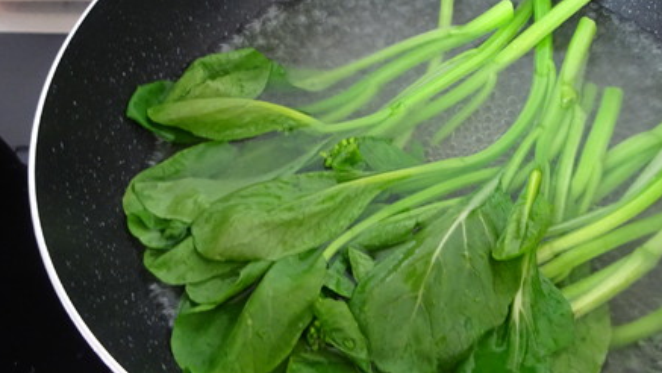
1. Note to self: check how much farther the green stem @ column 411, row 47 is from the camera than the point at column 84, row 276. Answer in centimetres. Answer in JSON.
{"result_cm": 9.0}
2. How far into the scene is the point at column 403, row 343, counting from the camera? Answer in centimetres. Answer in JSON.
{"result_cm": 40.3}
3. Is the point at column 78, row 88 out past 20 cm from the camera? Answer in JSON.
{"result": true}
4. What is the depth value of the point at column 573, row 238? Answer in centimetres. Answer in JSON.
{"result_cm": 45.4}
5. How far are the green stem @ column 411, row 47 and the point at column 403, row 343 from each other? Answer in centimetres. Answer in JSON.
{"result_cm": 16.9}
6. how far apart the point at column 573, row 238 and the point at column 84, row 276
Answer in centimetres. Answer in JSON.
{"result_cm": 19.0}
